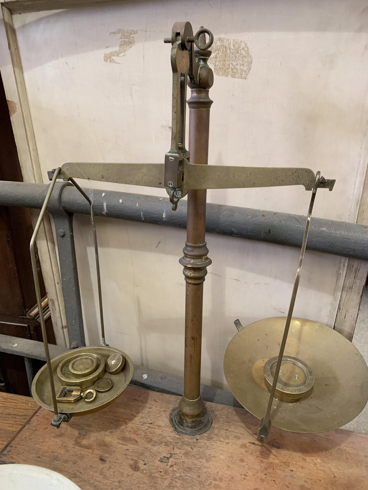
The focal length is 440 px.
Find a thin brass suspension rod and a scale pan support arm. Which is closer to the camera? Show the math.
Thin brass suspension rod: at (266, 418), depth ≈ 78.5 cm
Scale pan support arm: at (193, 175), depth ≈ 67.7 cm
Depths: 67.7 < 78.5
Closer to the camera: scale pan support arm
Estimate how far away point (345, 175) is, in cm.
94.2
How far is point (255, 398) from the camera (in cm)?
87.7
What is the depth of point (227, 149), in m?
1.013
